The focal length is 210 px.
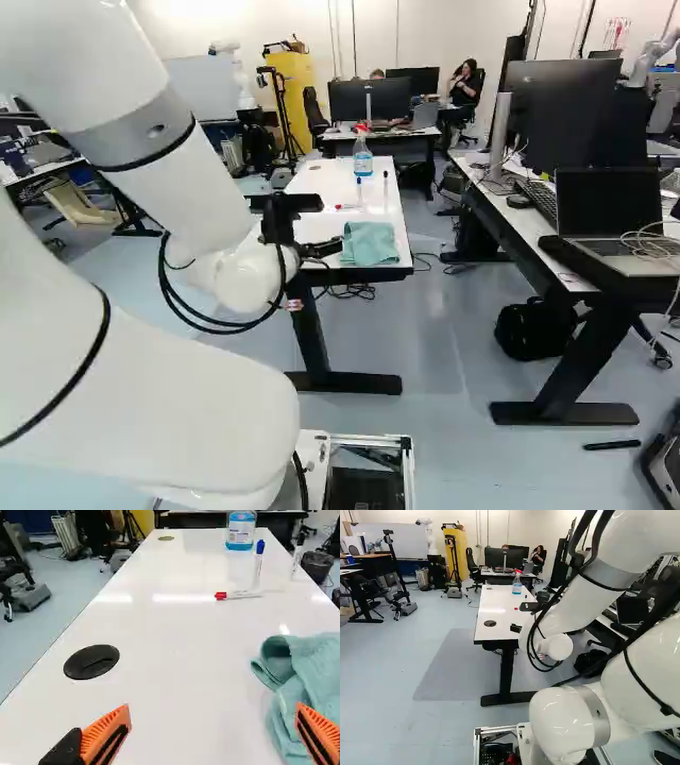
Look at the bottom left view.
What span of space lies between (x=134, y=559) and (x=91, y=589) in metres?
2.09

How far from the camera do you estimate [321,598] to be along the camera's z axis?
18.81 inches

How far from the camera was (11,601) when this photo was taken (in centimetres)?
236.4

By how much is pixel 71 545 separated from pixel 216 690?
4.09 metres

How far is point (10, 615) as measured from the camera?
230.5cm

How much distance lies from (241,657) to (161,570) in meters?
0.47

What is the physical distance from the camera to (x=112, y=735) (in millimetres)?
149

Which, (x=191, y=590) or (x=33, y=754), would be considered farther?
(x=191, y=590)

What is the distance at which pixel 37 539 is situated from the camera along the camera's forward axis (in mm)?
4459

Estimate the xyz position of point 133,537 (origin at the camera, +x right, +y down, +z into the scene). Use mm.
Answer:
(-513, -1510, 3545)

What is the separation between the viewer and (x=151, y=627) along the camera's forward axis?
457 mm

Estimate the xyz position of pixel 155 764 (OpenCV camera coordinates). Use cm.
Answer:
(-1.7, 14.4, 22.6)

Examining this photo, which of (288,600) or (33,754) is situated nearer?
(33,754)

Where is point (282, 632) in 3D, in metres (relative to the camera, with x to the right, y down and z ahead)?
(0.223, -0.012, 0.387)

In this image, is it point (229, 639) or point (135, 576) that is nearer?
point (229, 639)

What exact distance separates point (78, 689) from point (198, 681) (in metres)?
0.18

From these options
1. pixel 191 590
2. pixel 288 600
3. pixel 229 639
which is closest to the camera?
pixel 229 639

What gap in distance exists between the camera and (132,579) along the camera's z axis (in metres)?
0.67

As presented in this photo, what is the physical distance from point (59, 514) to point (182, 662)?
4320mm

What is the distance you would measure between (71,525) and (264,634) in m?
4.13

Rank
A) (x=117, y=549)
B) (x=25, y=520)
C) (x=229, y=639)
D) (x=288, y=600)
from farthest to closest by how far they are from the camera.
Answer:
(x=25, y=520)
(x=117, y=549)
(x=288, y=600)
(x=229, y=639)

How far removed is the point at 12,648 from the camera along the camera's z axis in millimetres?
1914

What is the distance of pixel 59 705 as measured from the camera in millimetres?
318
